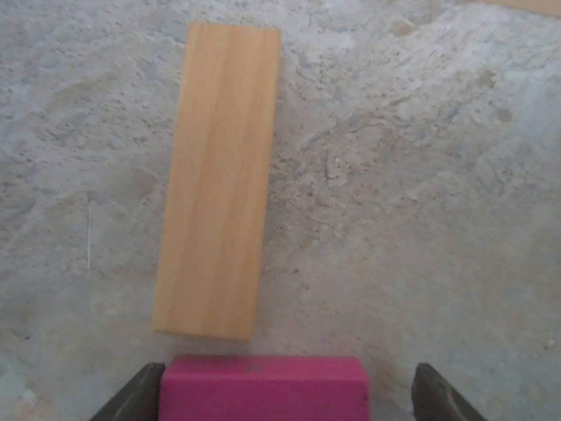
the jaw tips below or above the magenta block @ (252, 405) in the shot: above
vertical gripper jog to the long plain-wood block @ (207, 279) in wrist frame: 30 mm up
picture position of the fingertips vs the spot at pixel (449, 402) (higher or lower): higher
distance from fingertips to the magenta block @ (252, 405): 16 mm
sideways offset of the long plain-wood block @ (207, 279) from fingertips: 23 mm left
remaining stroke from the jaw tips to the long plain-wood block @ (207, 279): 7 mm
